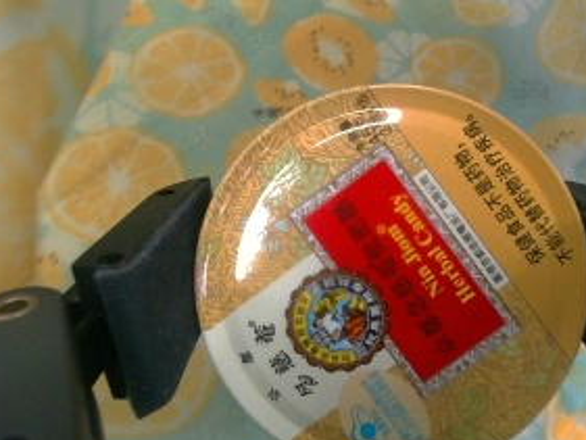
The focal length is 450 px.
width of the round candy tin @ column 395, row 255 in scene:
6.4cm
